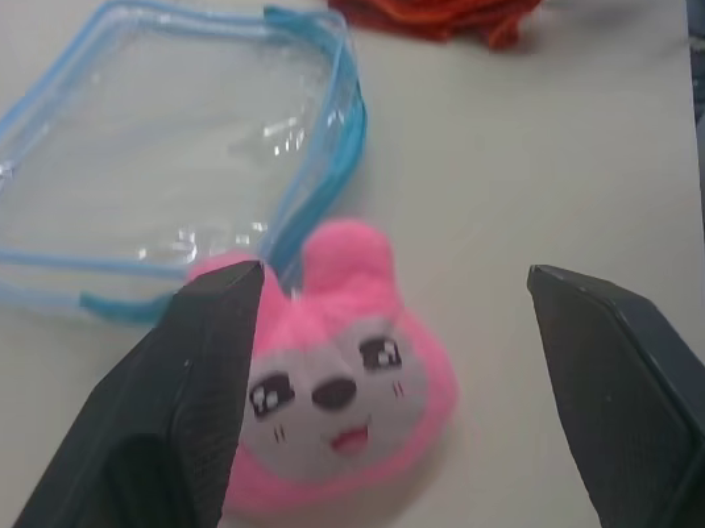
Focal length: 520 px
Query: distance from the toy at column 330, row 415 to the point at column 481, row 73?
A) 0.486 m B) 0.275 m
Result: B) 0.275 m
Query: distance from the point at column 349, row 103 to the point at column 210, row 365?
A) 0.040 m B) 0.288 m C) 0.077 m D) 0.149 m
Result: B) 0.288 m
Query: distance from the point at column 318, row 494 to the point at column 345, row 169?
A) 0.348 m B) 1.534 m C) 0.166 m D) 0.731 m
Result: C) 0.166 m
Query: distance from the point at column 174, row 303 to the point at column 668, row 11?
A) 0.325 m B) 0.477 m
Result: B) 0.477 m
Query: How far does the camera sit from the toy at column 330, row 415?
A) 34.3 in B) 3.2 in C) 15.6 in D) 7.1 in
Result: D) 7.1 in
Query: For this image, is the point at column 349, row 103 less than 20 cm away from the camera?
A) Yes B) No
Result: B) No
